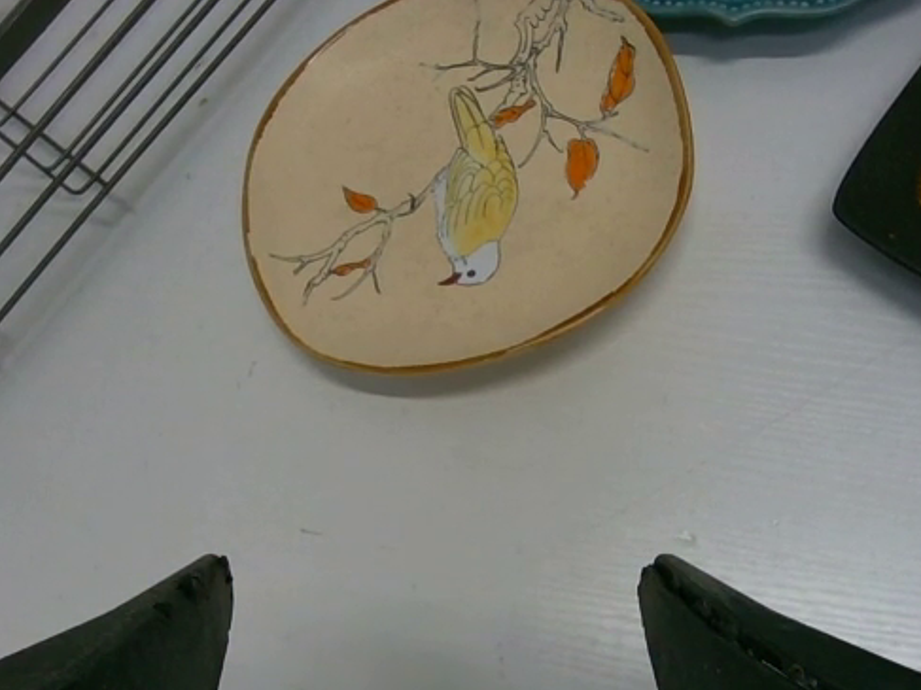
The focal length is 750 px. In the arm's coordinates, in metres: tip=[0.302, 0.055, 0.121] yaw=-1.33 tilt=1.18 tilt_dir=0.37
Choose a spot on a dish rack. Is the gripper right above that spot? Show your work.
Dish rack: pixel (104, 65)
Spot straight below the gripper: (548, 630)
Gap right in the image ≈ -0.236 m
Gap up in the image ≈ 0.328 m
Image right, in the arm's axes = (cos(yaw), sin(yaw)) = (cos(-1.33), sin(-1.33)) = (0.238, -0.971)
Image up, in the arm's axes = (-sin(yaw), cos(yaw)) = (0.971, 0.238)
Move = gap right · image right + gap up · image up = -0.236 · (0.238, -0.971) + 0.328 · (0.971, 0.238) = (0.262, 0.307) m
Goal = tip + move = (0.302, 0.055) + (0.262, 0.307) = (0.564, 0.362) m
Length of the move = √(0.262² + 0.307²) = 0.404 m
Lined up (within 0.02 m)? 0.404 ≥ 0.02, so no
